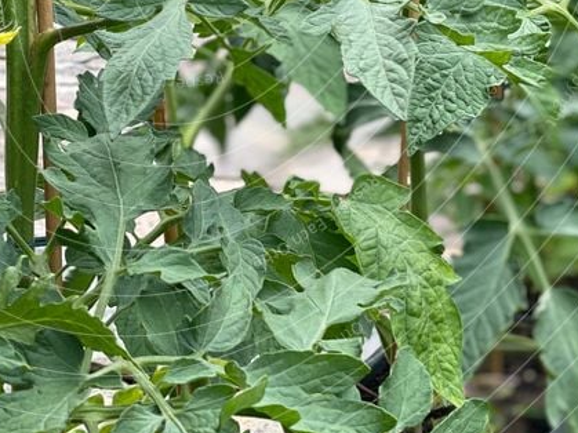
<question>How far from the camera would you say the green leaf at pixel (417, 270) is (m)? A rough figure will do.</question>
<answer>1.4 m</answer>
